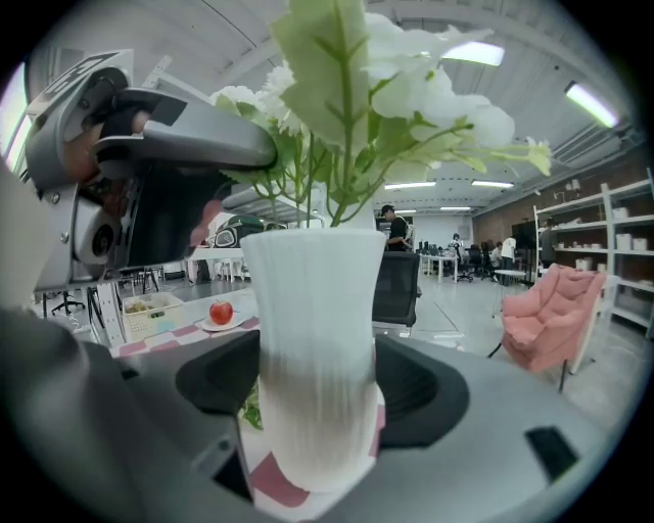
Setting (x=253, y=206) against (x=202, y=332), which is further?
(x=253, y=206)

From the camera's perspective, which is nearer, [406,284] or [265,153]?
[265,153]

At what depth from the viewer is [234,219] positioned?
970 mm

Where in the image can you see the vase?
(317, 347)

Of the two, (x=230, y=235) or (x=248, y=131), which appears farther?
(x=230, y=235)

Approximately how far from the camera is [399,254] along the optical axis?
3.312 ft

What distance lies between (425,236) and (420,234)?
195 millimetres

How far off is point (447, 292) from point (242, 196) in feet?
13.035

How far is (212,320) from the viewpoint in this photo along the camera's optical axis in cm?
44.6

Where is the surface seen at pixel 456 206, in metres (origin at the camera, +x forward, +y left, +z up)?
(4.137, -4.767, 1.870)

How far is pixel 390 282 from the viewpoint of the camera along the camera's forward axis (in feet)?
3.648

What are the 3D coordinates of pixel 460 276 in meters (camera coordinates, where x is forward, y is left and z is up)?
(3.710, -4.311, -0.474)

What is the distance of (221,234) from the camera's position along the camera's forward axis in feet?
3.121

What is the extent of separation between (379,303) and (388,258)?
0.382 meters

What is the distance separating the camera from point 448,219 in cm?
434.9

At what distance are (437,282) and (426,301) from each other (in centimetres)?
185.0

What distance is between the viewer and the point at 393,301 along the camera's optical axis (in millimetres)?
1126

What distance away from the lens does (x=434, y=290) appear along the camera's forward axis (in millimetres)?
3016
